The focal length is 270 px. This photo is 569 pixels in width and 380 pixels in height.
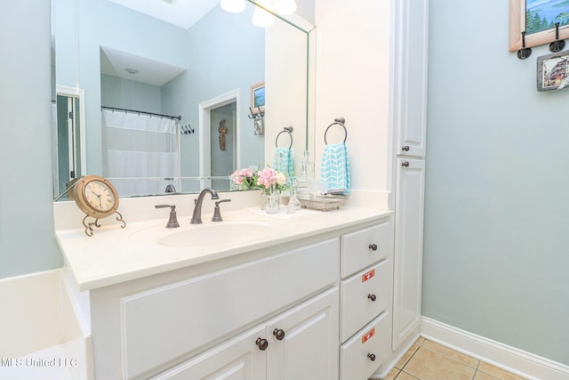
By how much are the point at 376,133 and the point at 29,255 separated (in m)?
1.51

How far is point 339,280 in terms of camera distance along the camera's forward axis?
1081 millimetres

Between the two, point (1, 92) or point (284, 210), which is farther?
point (284, 210)

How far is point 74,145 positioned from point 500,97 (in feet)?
6.49

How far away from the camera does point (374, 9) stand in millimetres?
1411

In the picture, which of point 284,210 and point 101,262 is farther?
point 284,210

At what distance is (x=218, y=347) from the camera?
27.6 inches

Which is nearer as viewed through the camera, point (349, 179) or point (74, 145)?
point (74, 145)

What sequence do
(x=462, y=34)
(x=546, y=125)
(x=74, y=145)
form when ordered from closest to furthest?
(x=74, y=145), (x=546, y=125), (x=462, y=34)

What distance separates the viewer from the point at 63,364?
83cm

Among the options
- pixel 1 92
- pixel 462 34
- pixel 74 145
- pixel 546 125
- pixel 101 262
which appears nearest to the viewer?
pixel 101 262

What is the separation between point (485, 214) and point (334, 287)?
105 centimetres

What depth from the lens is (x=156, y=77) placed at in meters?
1.17

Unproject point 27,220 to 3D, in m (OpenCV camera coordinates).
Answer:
(-0.82, 0.10, 0.87)

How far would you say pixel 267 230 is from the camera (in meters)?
1.06

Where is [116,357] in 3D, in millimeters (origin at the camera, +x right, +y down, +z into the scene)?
(-332, 331, 540)

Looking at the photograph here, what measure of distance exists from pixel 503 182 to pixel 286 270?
133cm

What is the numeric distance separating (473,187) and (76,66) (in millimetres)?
1951

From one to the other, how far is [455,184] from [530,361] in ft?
3.17

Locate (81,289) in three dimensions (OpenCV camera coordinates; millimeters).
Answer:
(-360, 176, 482)

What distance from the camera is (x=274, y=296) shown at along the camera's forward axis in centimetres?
82

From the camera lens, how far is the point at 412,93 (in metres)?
1.50

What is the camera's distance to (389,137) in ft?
4.54
